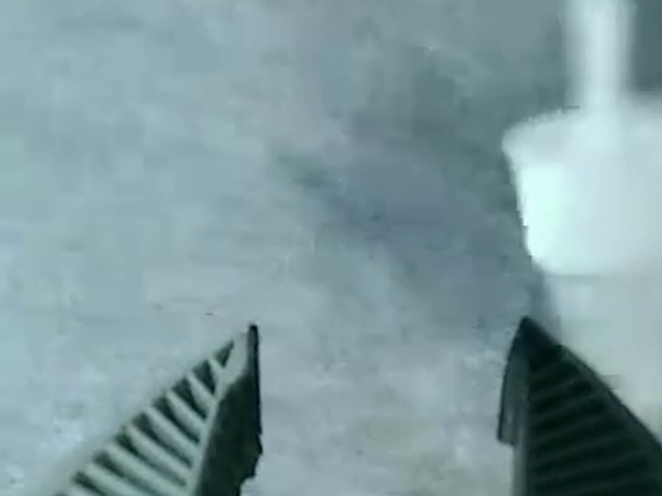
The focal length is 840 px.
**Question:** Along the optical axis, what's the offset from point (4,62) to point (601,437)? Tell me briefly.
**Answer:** My estimate is -4.9 centimetres.

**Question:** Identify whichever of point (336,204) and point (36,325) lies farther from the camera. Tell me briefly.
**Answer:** It's point (36,325).

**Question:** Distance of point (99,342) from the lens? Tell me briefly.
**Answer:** Maybe 16.0 centimetres.

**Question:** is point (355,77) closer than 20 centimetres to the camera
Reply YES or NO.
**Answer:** YES.

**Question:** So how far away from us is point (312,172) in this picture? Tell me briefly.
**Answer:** Somewhere near 13.9 centimetres.

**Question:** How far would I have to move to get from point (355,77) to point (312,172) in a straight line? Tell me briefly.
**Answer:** Best guess: 1.7 centimetres.

